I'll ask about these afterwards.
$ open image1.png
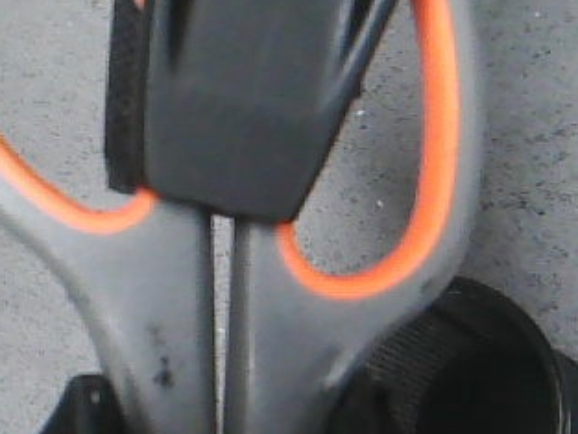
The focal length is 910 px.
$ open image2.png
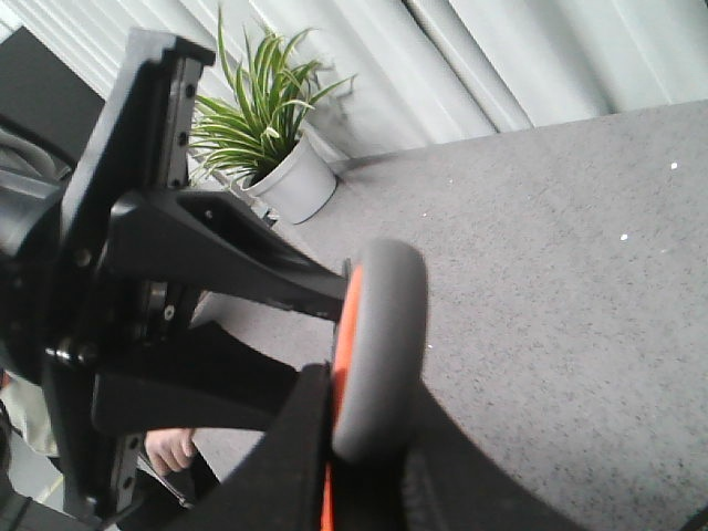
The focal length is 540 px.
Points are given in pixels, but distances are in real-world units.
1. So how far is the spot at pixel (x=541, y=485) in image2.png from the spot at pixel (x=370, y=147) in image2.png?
0.817 metres
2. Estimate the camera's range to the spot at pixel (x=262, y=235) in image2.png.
0.194 metres
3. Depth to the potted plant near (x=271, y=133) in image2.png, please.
1.072 metres
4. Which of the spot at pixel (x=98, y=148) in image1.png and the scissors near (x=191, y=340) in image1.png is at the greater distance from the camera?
the spot at pixel (x=98, y=148) in image1.png
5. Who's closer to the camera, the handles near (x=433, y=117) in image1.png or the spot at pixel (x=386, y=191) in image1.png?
the handles near (x=433, y=117) in image1.png
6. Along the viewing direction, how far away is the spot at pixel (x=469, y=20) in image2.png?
0.679 metres
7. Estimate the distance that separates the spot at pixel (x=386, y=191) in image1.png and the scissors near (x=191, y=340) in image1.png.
0.361 metres
